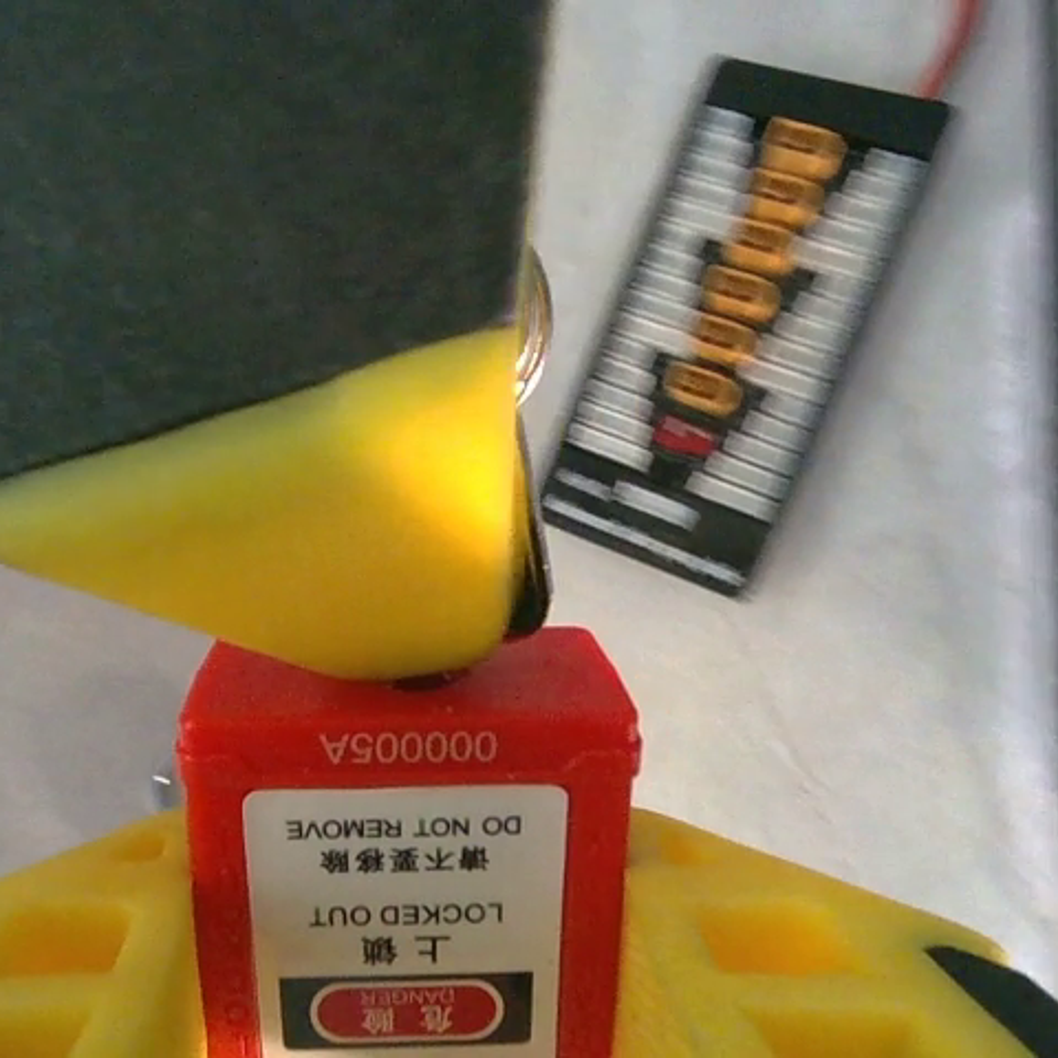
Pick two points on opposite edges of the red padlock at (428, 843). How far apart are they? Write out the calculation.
Physical size ≈ 3.6 cm
Endpoints: (190, 843), (627, 843)
Apparent size = 627 − 190 = 437 px
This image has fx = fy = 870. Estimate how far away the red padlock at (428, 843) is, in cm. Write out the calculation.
Depth = focal length × physical size / apparent size = 870 × 3.6 / 437 = 7.2 cm
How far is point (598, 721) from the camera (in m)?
0.069
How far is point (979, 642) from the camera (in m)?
0.234
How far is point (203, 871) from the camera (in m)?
0.073
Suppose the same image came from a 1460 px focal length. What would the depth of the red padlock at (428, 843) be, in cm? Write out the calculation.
Depth = focal length × physical size / apparent size = 1460 × 3.6 / 437 = 12.0 cm
